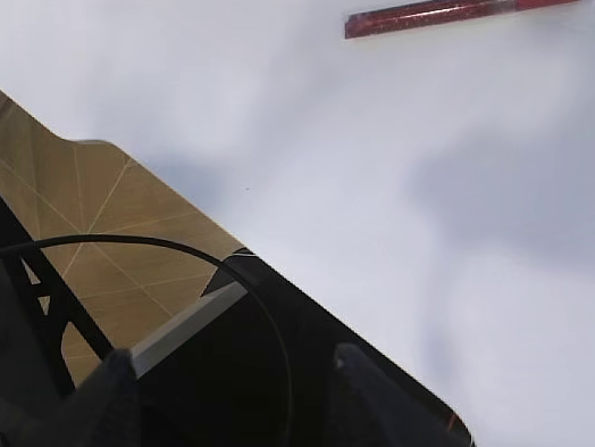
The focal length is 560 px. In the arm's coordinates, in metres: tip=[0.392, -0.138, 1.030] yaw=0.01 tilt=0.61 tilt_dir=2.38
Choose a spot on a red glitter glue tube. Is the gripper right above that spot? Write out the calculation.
Red glitter glue tube: at (399, 14)
Spot straight below the gripper: (401, 282)
Gap right in the picture ≈ -0.001 m
Gap up in the picture ≈ 0.164 m
Picture right, in the arm's axes = (cos(yaw), sin(yaw)) = (cos(0.01), sin(0.01)) = (1.000, 0.010)
Picture up, in the arm's axes = (-sin(yaw), cos(yaw)) = (-0.010, 1.000)
Move = gap right × picture right + gap up × picture up = -0.001 × (1.000, 0.010) + 0.164 × (-0.010, 1.000) = (-0.003, 0.164) m
Goal = tip + move = (0.392, -0.138) + (-0.003, 0.164) = (0.389, 0.026) m
Length of the move = √((-0.003)² + 0.164²) = 0.164 m
Lined up (within 0.02 m)? 0.164 ≥ 0.02, so no
